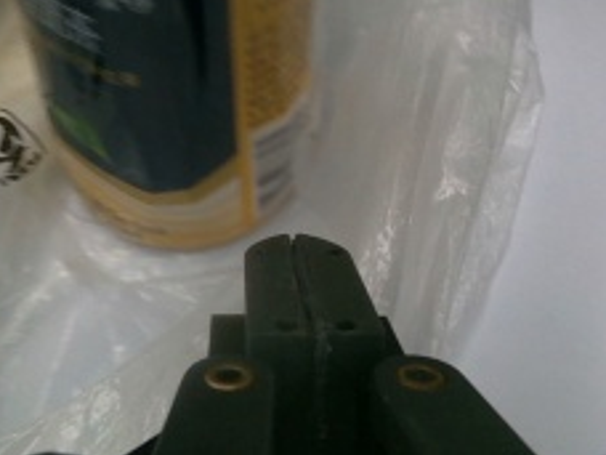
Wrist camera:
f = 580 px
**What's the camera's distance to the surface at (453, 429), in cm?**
6.3 cm

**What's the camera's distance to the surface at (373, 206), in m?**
0.146 m

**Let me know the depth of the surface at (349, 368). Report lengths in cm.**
7.8 cm

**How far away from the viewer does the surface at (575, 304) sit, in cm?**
14.8 cm

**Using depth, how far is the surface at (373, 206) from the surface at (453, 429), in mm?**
87 mm

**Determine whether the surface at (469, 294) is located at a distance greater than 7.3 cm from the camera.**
yes

